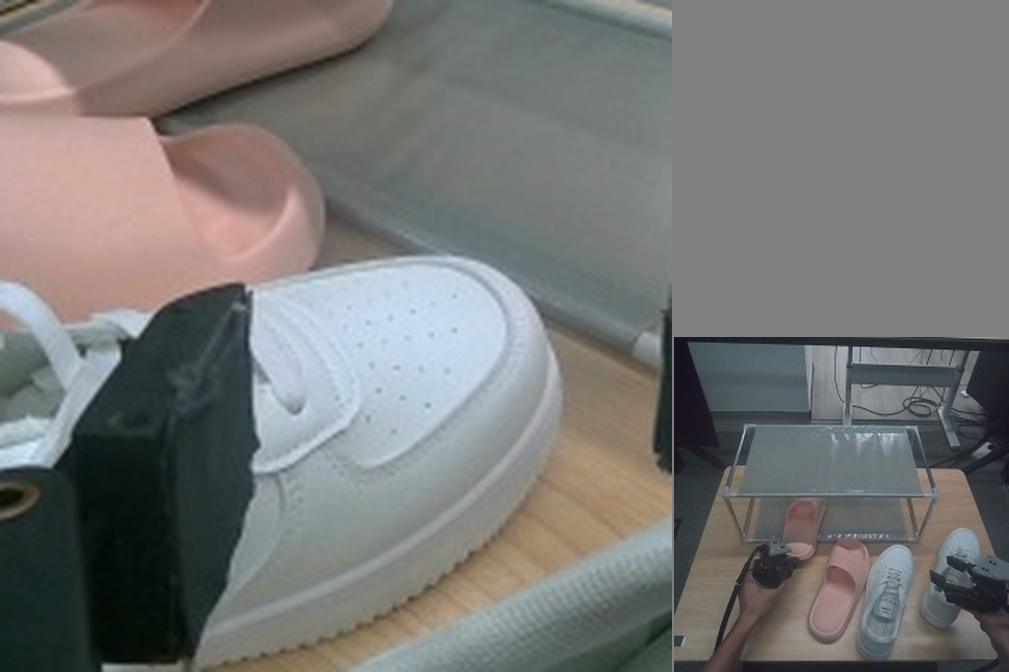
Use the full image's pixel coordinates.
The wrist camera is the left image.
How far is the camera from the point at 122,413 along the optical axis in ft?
0.247

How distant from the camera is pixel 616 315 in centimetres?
30.3

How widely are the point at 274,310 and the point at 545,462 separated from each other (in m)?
0.107

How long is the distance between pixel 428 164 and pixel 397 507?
216mm

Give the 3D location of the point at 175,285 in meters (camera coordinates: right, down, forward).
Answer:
(-0.053, -0.017, 0.278)

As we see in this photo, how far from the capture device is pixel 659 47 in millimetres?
454

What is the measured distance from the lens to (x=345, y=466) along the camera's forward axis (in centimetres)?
19.7

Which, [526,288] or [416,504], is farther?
[526,288]

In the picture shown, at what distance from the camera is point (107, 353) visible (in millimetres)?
194

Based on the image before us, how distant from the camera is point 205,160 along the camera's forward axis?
0.339 meters

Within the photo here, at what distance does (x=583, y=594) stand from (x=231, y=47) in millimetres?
345

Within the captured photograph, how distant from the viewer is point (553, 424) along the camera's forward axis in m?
0.243

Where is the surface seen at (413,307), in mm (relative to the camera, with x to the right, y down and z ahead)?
(22, -8, 233)

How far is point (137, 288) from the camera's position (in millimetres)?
269

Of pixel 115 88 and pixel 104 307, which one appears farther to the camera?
pixel 115 88

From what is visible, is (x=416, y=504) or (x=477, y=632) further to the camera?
(x=416, y=504)

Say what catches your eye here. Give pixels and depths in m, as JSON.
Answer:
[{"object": "sneakers", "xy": [345, 394], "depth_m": 0.202}]

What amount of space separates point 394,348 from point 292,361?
3.0cm
